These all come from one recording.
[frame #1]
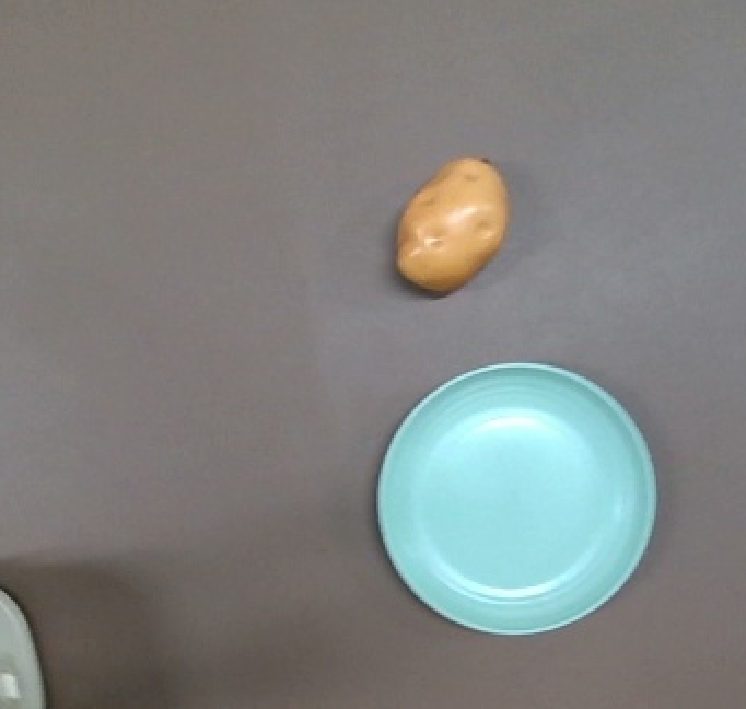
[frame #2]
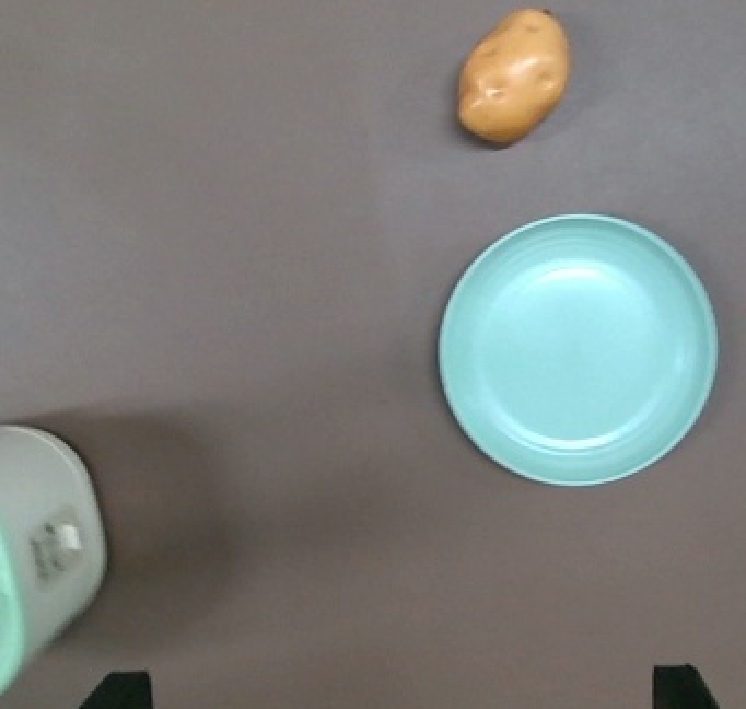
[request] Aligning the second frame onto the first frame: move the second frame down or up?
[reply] down
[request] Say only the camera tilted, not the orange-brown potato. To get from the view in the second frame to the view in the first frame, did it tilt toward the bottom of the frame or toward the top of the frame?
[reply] toward the top of the frame
